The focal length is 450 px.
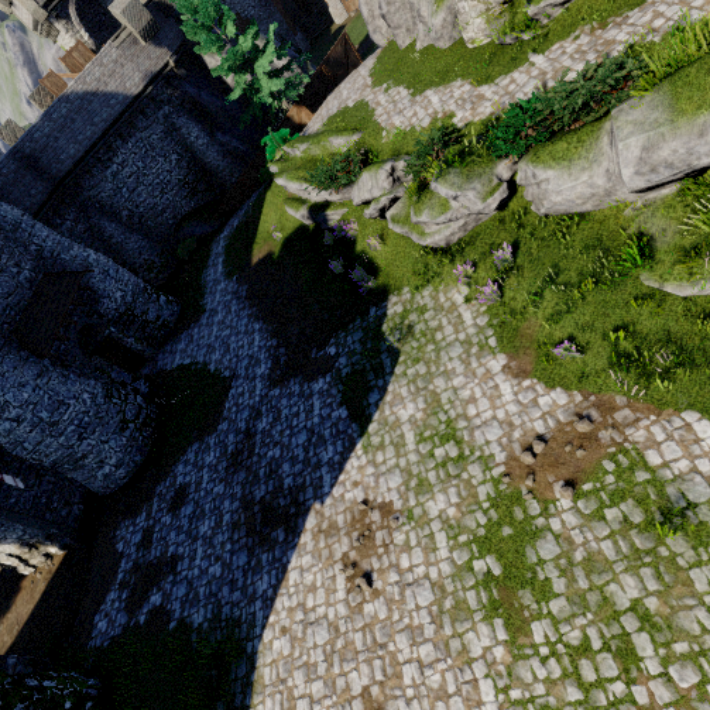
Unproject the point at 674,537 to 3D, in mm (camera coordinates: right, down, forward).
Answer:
(5491, 3140, 7847)

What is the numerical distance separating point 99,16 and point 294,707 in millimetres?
41536

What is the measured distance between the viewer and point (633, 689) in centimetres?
714

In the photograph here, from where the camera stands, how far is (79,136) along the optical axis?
26.3 m

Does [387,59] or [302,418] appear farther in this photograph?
[387,59]

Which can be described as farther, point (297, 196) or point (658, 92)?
point (297, 196)

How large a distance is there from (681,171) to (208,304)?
2125cm

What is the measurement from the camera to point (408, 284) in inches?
597

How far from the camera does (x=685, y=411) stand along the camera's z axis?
876 centimetres

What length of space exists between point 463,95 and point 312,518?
14694 millimetres

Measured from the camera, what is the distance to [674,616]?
7324 mm

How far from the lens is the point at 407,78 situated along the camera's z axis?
1930 centimetres

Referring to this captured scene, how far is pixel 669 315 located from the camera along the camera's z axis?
9.68 m

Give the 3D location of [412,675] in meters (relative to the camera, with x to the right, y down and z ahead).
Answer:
(1.15, 6.38, 8.97)

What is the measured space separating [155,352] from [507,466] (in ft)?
68.6

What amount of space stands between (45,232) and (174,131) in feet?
38.0

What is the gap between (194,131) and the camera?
1156 inches

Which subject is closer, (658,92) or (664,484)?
(664,484)

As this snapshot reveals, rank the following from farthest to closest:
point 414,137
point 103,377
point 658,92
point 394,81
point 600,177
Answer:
point 103,377 > point 394,81 > point 414,137 > point 600,177 > point 658,92

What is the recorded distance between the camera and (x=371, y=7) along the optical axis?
75.4 feet

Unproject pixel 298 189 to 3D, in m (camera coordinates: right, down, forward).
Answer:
(-2.55, -7.43, 20.35)

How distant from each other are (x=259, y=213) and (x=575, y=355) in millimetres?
20559

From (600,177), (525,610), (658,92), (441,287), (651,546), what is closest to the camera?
(651,546)
